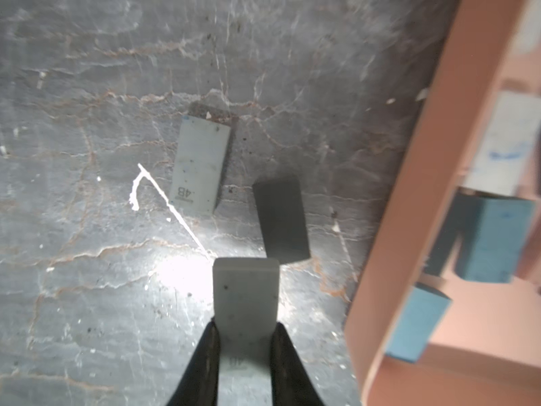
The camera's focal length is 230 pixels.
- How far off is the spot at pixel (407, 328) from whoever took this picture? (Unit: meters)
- 0.145 m.
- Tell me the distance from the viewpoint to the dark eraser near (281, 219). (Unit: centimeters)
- 13.2 cm.
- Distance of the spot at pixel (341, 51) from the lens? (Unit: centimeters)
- 12.1 cm.
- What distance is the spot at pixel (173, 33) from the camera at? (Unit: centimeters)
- 11.0 cm.
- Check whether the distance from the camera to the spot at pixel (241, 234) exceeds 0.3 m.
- No.
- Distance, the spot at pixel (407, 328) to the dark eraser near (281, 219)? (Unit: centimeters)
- 9.8 cm.
